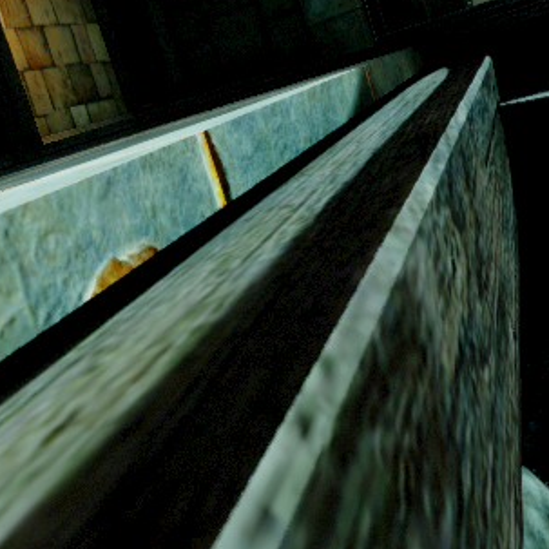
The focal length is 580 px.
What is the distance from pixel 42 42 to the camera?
8.75 metres

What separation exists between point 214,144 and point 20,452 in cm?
89

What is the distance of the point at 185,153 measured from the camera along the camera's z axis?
1160 mm

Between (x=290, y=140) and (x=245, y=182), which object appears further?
(x=290, y=140)

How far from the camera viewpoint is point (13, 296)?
75 cm

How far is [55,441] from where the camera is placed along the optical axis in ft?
1.64

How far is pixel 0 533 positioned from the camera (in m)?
0.41

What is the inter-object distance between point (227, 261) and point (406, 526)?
0.40m

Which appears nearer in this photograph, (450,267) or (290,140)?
(450,267)

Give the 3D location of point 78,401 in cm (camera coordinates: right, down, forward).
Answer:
(-19, 11, 56)

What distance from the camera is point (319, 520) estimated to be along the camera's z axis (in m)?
0.42

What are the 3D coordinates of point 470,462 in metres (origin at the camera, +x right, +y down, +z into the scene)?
(0.25, 0.23, 0.86)

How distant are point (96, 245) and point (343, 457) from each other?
22.3 inches

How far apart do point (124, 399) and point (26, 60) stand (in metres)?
9.42

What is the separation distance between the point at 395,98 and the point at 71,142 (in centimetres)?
273

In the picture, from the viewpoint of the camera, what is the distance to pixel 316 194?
43.7 inches

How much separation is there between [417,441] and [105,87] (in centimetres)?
1064

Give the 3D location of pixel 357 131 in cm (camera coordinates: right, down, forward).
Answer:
(26, -46, 181)

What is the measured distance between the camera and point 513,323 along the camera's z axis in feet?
5.30

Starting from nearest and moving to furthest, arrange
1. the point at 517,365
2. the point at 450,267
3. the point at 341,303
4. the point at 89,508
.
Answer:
the point at 89,508 < the point at 341,303 < the point at 450,267 < the point at 517,365

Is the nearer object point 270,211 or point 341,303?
point 341,303

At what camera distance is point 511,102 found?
2.90 m

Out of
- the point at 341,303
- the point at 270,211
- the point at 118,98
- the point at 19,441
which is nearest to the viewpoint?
the point at 19,441
